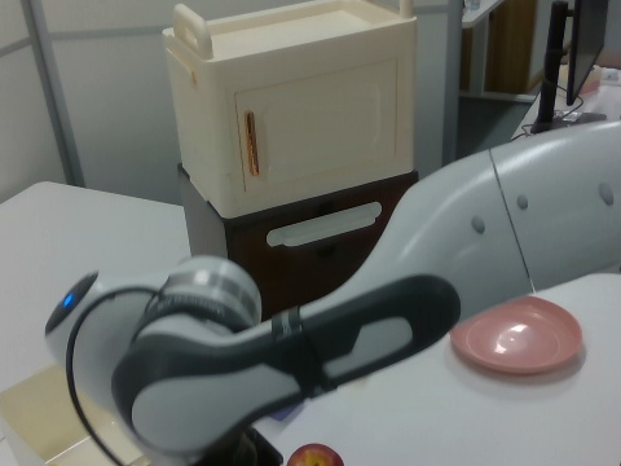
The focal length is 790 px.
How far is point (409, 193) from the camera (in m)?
0.584
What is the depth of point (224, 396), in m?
0.551
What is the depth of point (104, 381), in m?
0.656
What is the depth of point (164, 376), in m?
0.548
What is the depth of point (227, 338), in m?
0.560
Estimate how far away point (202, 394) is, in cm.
54.8
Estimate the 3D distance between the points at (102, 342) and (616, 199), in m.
0.398
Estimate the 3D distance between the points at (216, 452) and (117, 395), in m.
0.167
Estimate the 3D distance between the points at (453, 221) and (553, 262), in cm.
7.2
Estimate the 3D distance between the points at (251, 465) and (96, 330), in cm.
20.3
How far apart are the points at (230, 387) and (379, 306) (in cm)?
11.8
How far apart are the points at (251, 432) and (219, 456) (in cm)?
10.2
